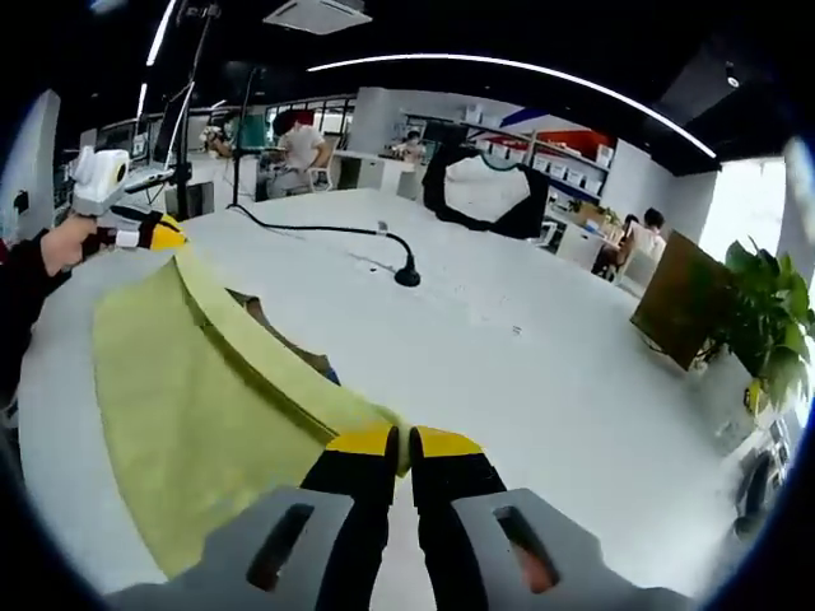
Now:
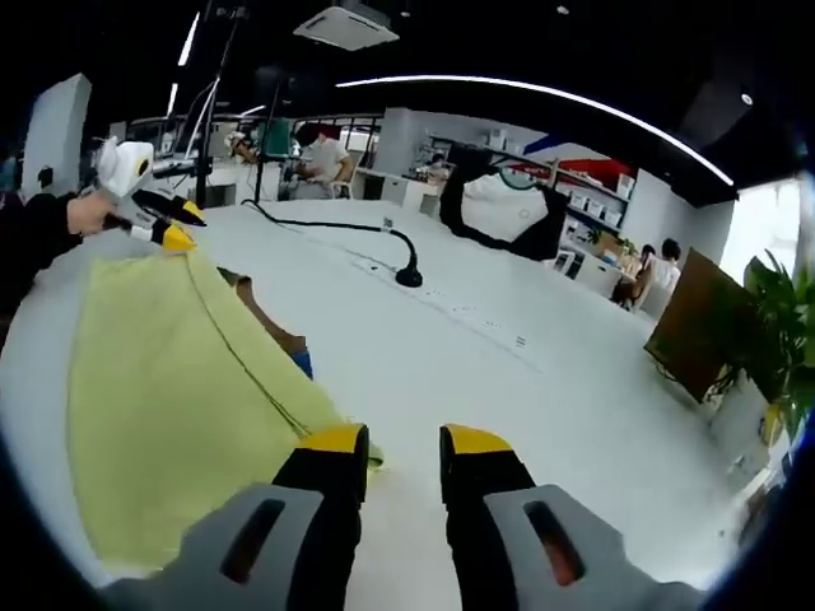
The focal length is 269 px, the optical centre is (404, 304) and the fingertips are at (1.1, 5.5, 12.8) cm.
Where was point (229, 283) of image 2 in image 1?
[241, 304]
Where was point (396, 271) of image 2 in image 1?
[395, 271]
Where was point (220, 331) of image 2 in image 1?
[242, 355]
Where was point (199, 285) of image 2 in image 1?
[211, 314]
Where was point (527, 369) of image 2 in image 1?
[524, 351]
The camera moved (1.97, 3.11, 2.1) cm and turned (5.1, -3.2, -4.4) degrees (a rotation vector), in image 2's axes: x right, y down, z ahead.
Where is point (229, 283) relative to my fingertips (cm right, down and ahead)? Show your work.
Same point in image 1: (241, 304)
Lens distortion: large, but it mostly cancels out here
Without the rotation = (241, 304) rotated by (-5.1, 3.2, 4.4) degrees = (260, 316)
Shift in y = 316 - 283 = 33 px
Pixels from centre = 316 - 304 = 12 px
Depth = (focal length × move down - pixels from centre × move ahead) / shift = (269 × 3.11 - 12 × 2.1) / 33 = (836.59 - 25.2) / 33 = 811.39 / 33 = 24.6 cm
Right of the camera ≈ -18.9 cm
Down from the camera ≈ -2.3 cm
Offset = (right, down, depth) - fingertips = (-18.9, -2.3, 24.6) - (1.1, 5.5, 12.8) = (-20.0, -7.8, 11.8) cm
Between the fingers? no
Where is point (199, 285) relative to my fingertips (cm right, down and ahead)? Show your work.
Same point in image 1: (211, 314)
Lens distortion: too large to triangulate
Estimated depth ≈ 22.3 cm
Right of the camera ≈ -21.7 cm
Down from the camera ≈ -2.0 cm
Offset = (right, down, depth) - fingertips = (-21.7, -2.0, 22.3) - (1.1, 5.5, 12.8) = (-22.8, -7.5, 9.5) cm
Between the fingers? no
